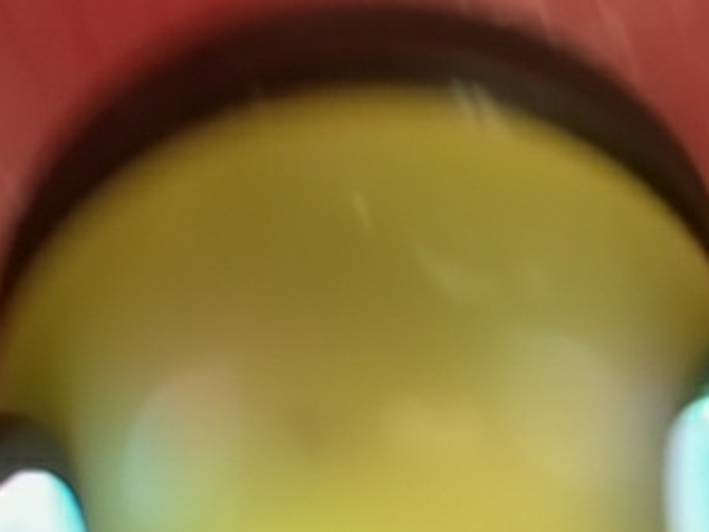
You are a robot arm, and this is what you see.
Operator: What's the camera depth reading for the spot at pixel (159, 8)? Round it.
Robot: Around 9 centimeters.
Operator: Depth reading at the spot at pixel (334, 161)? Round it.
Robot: Somewhere near 6 centimeters.
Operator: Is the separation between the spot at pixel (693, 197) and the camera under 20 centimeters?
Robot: yes
